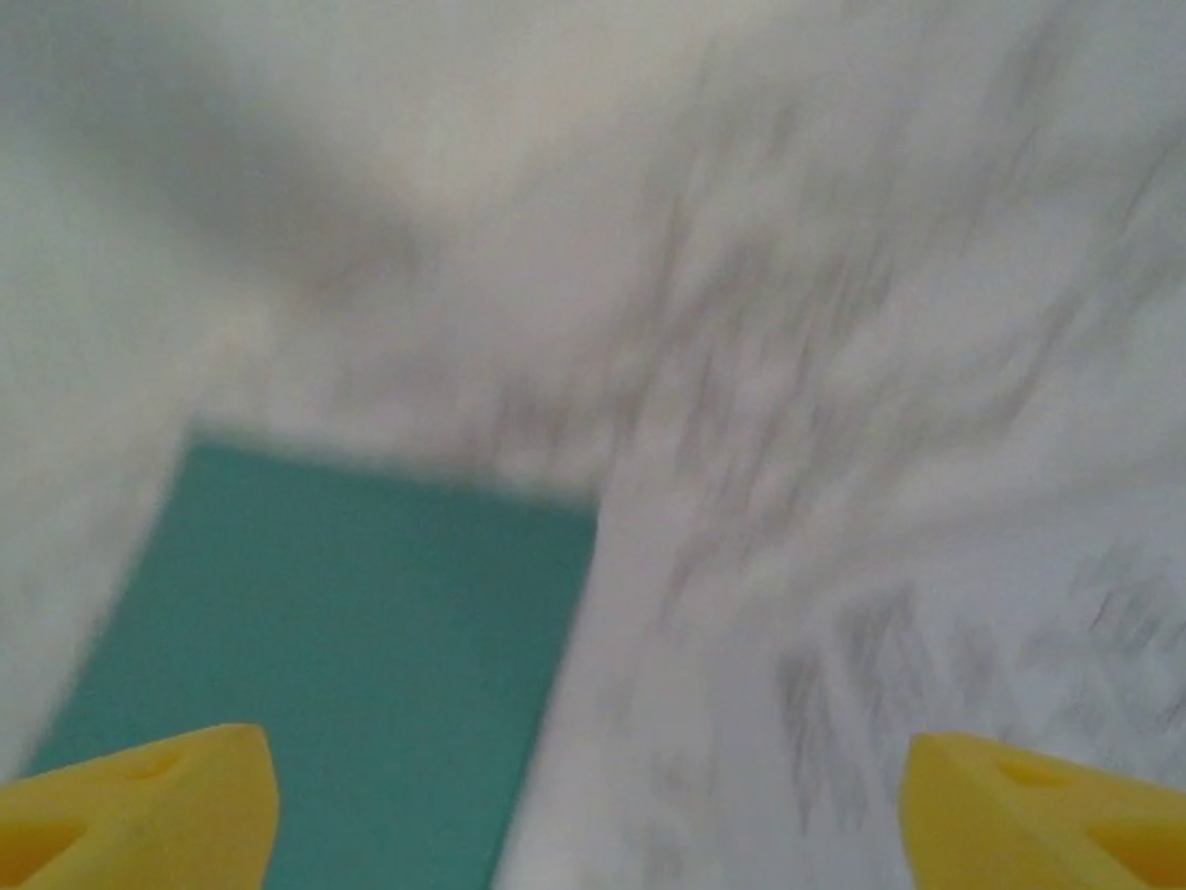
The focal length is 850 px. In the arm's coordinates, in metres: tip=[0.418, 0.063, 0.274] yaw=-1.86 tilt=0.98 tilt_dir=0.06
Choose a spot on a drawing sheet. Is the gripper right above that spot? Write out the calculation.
Drawing sheet: pixel (1098, 636)
Spot straight below the gripper: (913, 838)
Offset right in the image ≈ 0.070 m
Offset up in the image ≈ 0.062 m
Image right, in the arm's axes = (cos(yaw), sin(yaw)) = (cos(-1.86), sin(-1.86)) = (-0.285, -0.958)
Image up, in the arm's axes = (-sin(yaw), cos(yaw)) = (0.958, -0.285)
Move = offset right × image right + offset up × image up = 0.070 × (-0.285, -0.958) + 0.062 × (0.958, -0.285) = (0.039, -0.085) m
Target = tip + move = (0.418, 0.063) + (0.039, -0.085) = (0.457, -0.022) m
Distance to move = √(0.039² + (-0.085)²) = 0.094 m
Lined up (within 0.02 m)? 0.094 ≥ 0.02, so no
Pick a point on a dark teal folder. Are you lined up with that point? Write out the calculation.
Dark teal folder: pixel (370, 614)
Spot straight below the gripper: (913, 838)
Offset right in the image ≈ -0.244 m
Offset up in the image ≈ 0.104 m
Image right, in the arm's axes = (cos(yaw), sin(yaw)) = (cos(-1.86), sin(-1.86)) = (-0.285, -0.958)
Image up, in the arm's axes = (-sin(yaw), cos(yaw)) = (0.958, -0.285)
Move = offset right × image right + offset up × image up = -0.244 × (-0.285, -0.958) + 0.104 × (0.958, -0.285) = (0.169, 0.204) m
Target = tip + move = (0.418, 0.063) + (0.169, 0.204) = (0.587, 0.267) m
Distance to move = √(0.169² + 0.204²) = 0.265 m
Lined up (within 0.02 m)? 0.265 ≥ 0.02, so no
